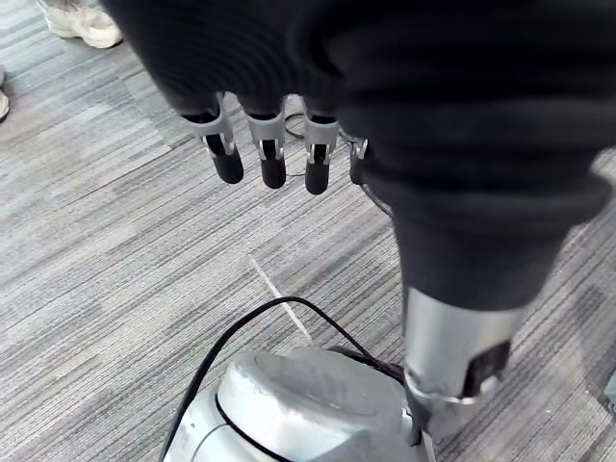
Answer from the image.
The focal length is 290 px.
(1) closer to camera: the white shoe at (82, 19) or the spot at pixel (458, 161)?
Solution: the spot at pixel (458, 161)
